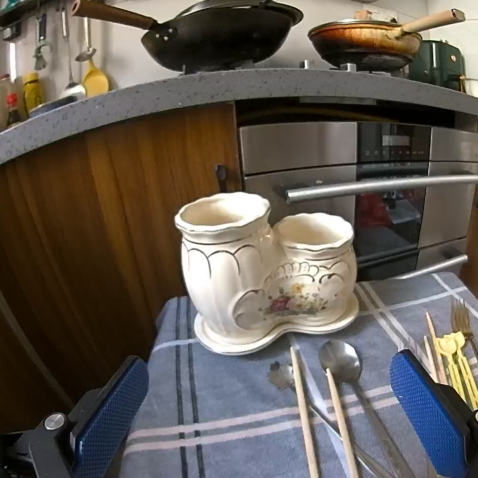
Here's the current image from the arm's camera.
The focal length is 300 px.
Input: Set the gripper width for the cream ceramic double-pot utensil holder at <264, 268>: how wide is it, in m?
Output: My estimate is 0.164 m.
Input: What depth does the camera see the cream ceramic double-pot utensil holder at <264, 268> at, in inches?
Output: 10.1 in from the camera.
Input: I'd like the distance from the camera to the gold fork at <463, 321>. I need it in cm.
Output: 32.0 cm from the camera.
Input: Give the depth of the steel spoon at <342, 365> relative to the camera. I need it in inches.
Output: Looks like 11.2 in.
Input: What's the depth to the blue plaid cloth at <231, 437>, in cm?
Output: The camera is 23.0 cm from the blue plaid cloth at <231, 437>.
